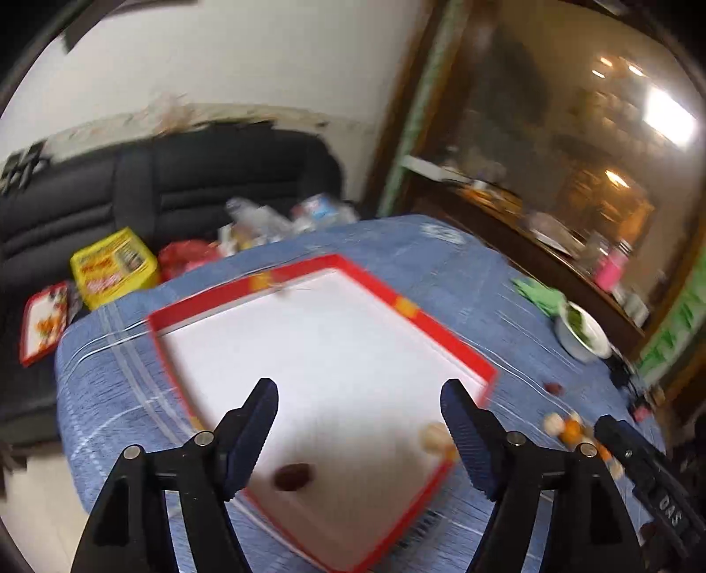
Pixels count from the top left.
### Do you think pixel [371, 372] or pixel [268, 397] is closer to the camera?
Pixel [268, 397].

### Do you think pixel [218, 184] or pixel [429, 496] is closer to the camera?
Pixel [429, 496].

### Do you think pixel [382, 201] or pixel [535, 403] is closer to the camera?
Pixel [535, 403].

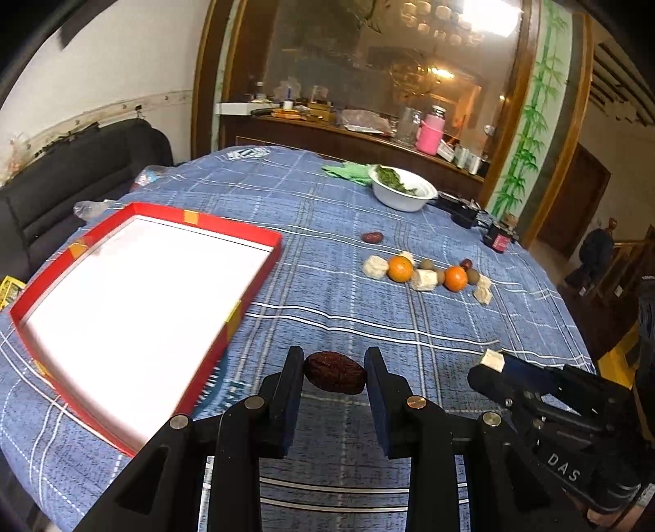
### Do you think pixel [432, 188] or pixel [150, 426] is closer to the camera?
Pixel [150, 426].

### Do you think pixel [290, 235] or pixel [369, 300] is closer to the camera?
Pixel [369, 300].

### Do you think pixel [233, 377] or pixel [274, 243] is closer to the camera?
Pixel [233, 377].

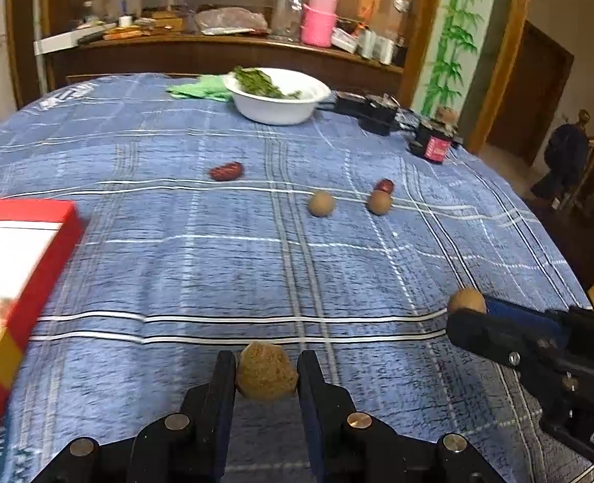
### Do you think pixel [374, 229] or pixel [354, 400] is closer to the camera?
Pixel [354, 400].

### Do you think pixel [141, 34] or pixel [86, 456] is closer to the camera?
Pixel [86, 456].

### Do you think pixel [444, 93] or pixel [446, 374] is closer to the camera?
Pixel [446, 374].

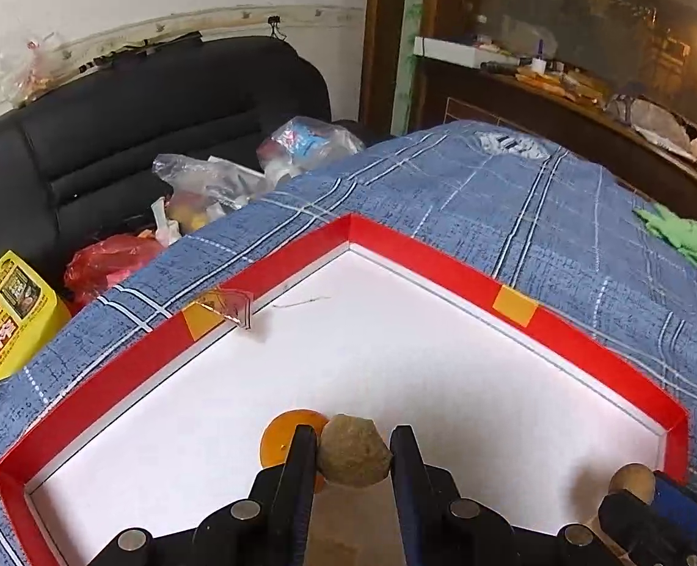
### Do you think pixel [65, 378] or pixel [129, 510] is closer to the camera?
Pixel [129, 510].

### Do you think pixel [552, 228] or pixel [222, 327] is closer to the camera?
Pixel [222, 327].

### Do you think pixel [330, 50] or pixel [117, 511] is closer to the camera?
Pixel [117, 511].

